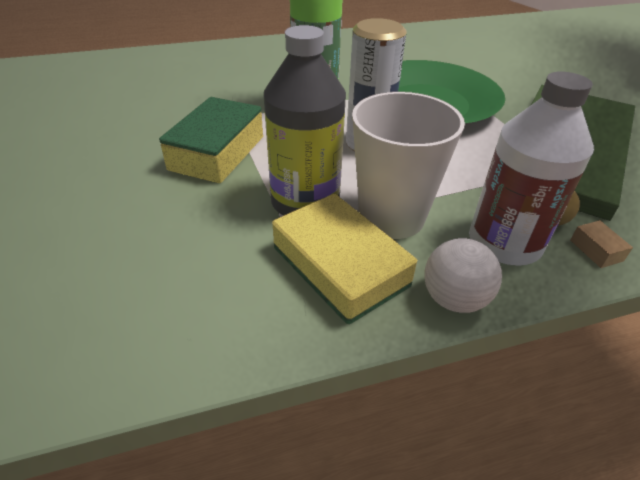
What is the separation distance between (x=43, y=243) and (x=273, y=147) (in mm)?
224

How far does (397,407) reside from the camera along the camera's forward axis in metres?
1.157

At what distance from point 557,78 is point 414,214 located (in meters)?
0.147

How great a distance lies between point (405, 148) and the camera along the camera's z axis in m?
0.344

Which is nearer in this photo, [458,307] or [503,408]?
[458,307]

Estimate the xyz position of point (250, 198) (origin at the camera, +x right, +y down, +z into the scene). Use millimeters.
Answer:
(-70, -42, 466)

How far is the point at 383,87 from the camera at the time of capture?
46.9 centimetres

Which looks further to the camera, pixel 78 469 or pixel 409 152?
pixel 78 469

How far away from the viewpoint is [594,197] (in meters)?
0.444

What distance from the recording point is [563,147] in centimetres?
32.9

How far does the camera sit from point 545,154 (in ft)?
1.088

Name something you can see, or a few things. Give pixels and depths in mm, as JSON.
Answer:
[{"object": "cup", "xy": [402, 168], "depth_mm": 359}, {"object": "bottle", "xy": [534, 172], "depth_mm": 341}]

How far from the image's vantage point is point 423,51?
2.500ft

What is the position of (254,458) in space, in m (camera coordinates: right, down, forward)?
(-0.151, 0.503, 1.060)

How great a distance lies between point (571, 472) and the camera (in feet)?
3.442

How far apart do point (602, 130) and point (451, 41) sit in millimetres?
353

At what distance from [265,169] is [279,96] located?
0.467 feet

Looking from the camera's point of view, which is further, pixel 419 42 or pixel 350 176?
pixel 419 42
